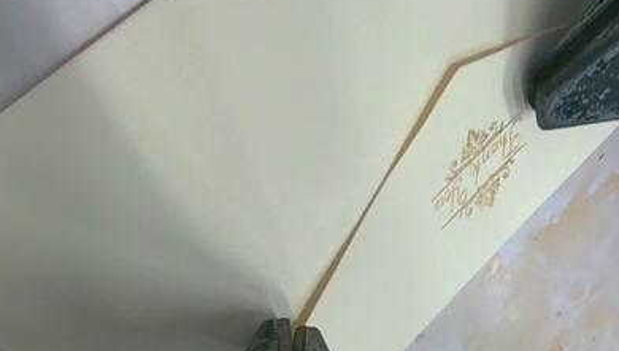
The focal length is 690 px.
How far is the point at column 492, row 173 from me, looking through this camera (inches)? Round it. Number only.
7
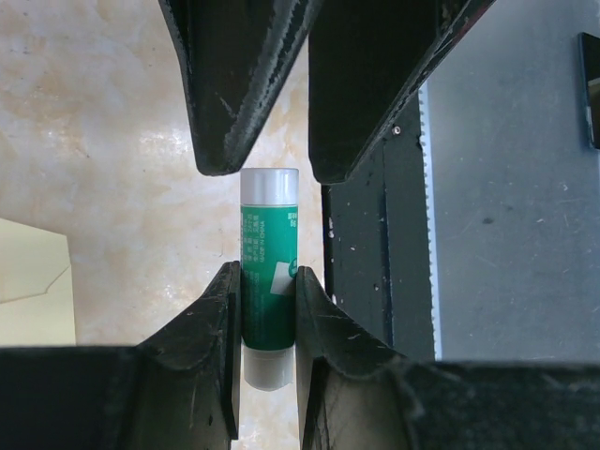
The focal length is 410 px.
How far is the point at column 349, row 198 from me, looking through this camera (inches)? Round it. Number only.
14
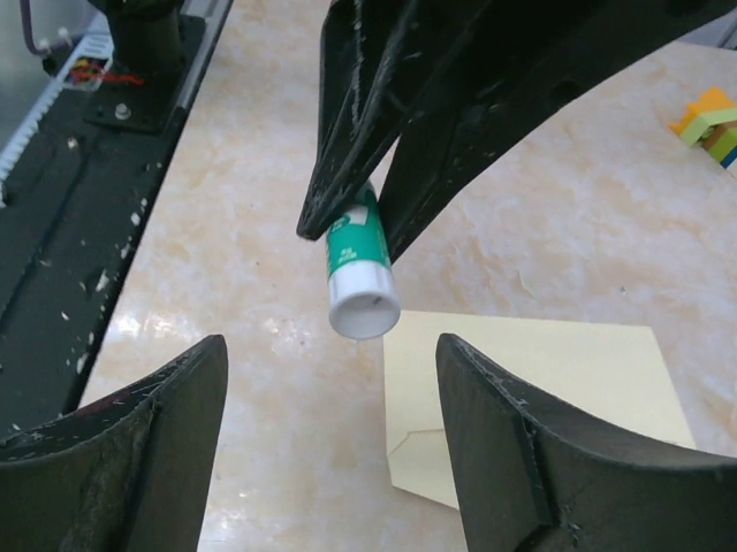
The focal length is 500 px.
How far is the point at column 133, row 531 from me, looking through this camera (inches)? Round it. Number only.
3
